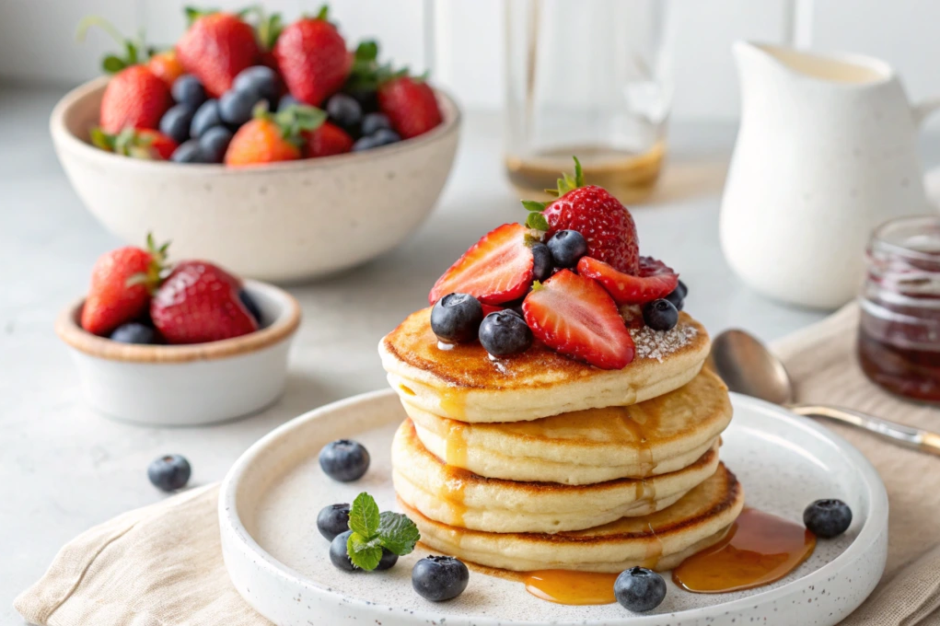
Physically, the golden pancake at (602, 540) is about 10.1cm in length.
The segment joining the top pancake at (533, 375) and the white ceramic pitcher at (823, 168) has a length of 28.1cm.
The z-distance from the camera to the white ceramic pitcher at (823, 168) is 84.3cm.
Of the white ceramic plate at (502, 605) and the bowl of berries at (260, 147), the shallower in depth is the white ceramic plate.
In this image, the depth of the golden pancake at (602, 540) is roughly 61.6cm.
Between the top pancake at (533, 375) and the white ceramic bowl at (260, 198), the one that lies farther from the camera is the white ceramic bowl.
